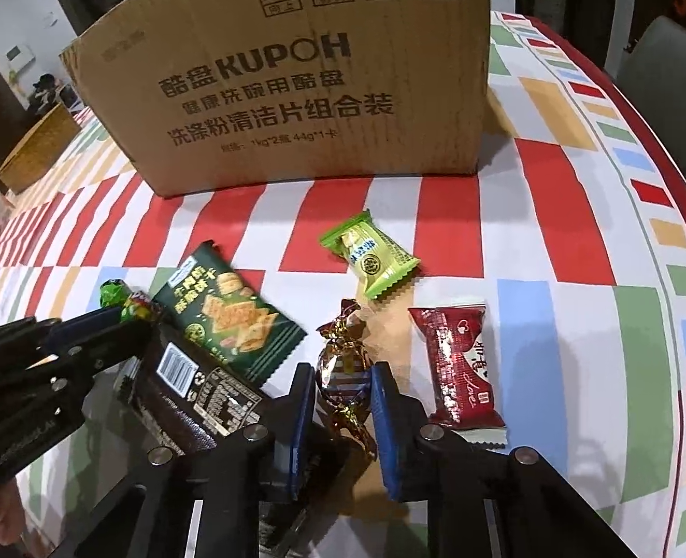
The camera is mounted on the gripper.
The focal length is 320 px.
true distance point (x=208, y=152) to point (x=186, y=383):
0.137 m
point (x=353, y=449) camera depth:
0.118 m
depth difference (point (x=429, y=135) farther than point (x=503, y=401)):
0.038 m
point (x=429, y=135) → point (x=398, y=172) length:
0.034 m
depth at point (x=208, y=152):
0.177 m
depth reading for point (x=104, y=291):
0.159 m
